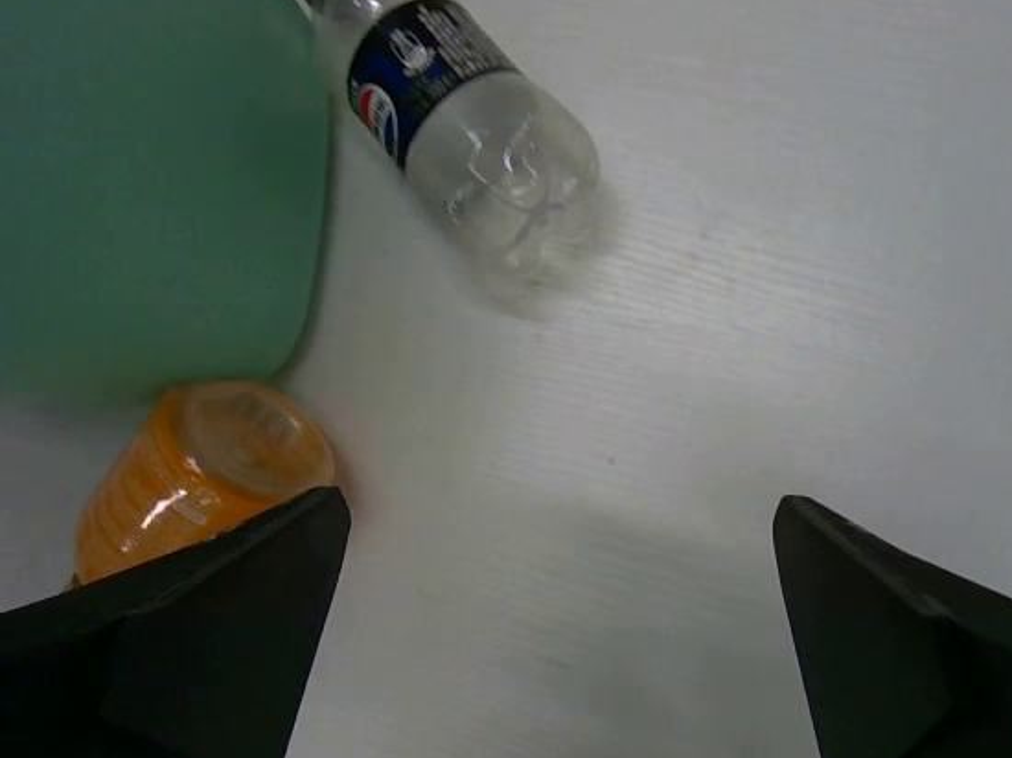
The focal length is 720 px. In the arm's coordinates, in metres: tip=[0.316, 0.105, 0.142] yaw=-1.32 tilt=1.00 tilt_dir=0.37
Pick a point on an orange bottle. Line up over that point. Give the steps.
Orange bottle: pixel (227, 449)
Where the gripper would land: (635, 510)
Gap right in the image ≈ -0.132 m
Gap up in the image ≈ 0.019 m
Image right, in the arm's axes = (cos(yaw), sin(yaw)) = (cos(-1.32), sin(-1.32)) = (0.248, -0.969)
Image up, in the arm's axes = (-sin(yaw), cos(yaw)) = (0.969, 0.248)
Move = gap right × image right + gap up × image up = -0.132 × (0.248, -0.969) + 0.019 × (0.969, 0.248) = (-0.014, 0.133) m
Goal = tip + move = (0.316, 0.105) + (-0.014, 0.133) = (0.302, 0.238) m
Distance to move = √((-0.014)² + 0.133²) = 0.134 m
Lined up already (within 0.02 m)? 0.134 ≥ 0.02, so no
